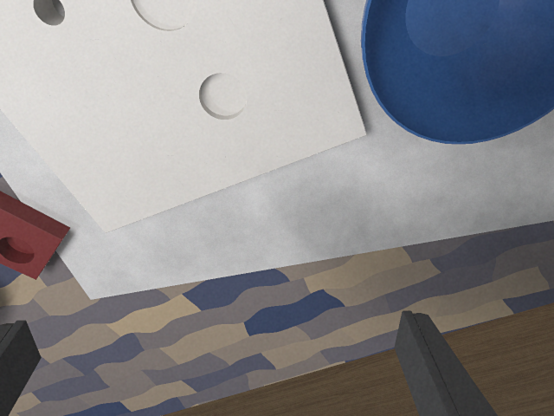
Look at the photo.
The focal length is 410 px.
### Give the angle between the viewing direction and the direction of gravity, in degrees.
35

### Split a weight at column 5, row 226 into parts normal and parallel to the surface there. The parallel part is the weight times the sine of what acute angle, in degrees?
0

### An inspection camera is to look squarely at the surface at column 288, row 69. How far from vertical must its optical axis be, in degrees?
0

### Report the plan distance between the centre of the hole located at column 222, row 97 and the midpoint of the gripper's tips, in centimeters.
1.9

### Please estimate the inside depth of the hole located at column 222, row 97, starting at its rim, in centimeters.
0.7

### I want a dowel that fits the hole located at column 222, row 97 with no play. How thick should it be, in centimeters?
2.8

